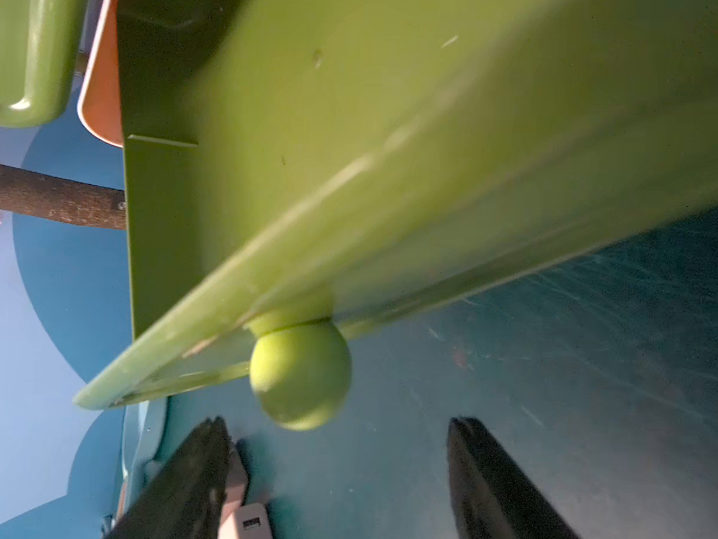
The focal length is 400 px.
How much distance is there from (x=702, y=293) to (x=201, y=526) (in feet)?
0.461

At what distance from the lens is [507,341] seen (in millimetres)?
162

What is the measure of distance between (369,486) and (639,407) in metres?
0.129

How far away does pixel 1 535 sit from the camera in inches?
24.58

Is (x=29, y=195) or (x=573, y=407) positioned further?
(x=29, y=195)

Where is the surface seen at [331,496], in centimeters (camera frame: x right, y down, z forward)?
(-1.6, 11.6, 23.1)

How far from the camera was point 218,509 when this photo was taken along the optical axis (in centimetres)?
9.4

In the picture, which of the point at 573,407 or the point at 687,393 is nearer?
the point at 687,393

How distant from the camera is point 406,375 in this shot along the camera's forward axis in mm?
199

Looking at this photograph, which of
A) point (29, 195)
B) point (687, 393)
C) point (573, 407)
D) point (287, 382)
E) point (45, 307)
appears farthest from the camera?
point (45, 307)

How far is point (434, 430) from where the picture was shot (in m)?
0.184

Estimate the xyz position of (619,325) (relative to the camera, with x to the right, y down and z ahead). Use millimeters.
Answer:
(81, 16, 136)

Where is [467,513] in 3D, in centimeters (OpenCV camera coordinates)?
(2.3, 4.9, 9.5)

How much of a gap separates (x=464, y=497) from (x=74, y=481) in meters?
0.830

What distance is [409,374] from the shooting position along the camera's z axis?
0.647 feet

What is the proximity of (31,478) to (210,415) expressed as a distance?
1.726ft

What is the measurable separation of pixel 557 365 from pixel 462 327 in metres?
0.039

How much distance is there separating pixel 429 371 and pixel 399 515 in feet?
0.209

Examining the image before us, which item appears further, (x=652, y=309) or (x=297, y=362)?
(x=652, y=309)

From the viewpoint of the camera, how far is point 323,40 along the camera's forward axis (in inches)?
4.55

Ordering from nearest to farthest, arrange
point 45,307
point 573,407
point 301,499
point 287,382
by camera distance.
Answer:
1. point 287,382
2. point 573,407
3. point 301,499
4. point 45,307

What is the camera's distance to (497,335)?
16.6 cm

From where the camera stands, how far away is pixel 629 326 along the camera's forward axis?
134mm
